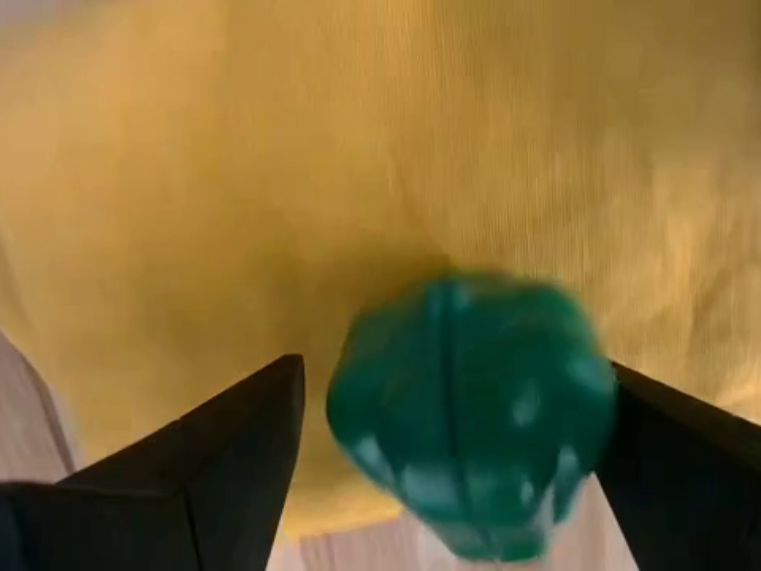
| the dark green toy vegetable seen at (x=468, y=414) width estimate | 0.049 meters |
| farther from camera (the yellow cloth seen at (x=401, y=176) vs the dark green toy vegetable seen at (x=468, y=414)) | The yellow cloth |
